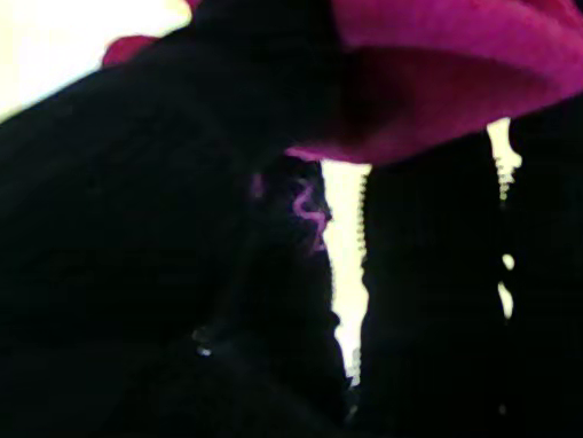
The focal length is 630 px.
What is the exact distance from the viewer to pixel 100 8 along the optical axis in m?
0.544

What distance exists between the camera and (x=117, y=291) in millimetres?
68

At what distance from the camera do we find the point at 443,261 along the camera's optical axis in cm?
10.4

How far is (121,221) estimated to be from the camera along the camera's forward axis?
67 mm

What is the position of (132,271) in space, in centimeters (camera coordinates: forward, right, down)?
(6.8, -1.5, 0.5)

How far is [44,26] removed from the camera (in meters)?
0.549

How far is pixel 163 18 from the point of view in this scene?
0.544 meters

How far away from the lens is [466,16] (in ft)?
0.272

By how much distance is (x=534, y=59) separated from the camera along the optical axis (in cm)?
8.3

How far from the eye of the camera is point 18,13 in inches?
21.55
